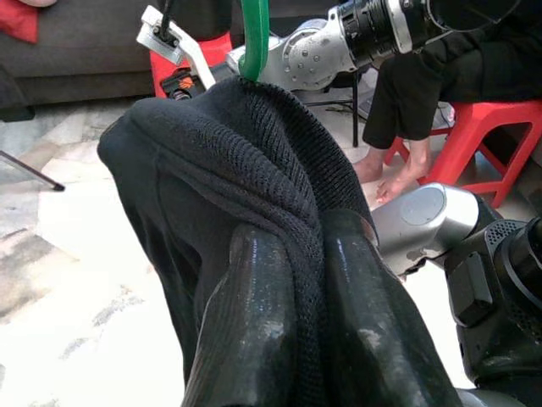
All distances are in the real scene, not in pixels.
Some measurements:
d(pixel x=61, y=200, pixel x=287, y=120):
135.7 centimeters.
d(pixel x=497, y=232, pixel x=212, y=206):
29.7 centimeters.
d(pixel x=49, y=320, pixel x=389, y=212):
98.2 centimeters.
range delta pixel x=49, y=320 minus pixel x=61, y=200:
-27.3 centimeters.
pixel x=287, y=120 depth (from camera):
9.4 centimeters.
